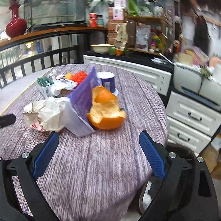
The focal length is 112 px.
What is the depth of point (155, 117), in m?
0.256
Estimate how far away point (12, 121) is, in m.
0.139
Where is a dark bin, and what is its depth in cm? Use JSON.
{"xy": [182, 152], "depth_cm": 33.0}
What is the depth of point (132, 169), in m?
0.153
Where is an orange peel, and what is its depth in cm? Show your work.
Location: (105, 110)
Endpoints: (91, 105), (125, 112)
Span in the image = sqrt((125 - 91)^2 + (112 - 105)^2) = 35 px
Actual span ≈ 7.3 cm
Distance = focal length * actual span / span in the image = 112 * 7.3 / 35 = 23.4 cm
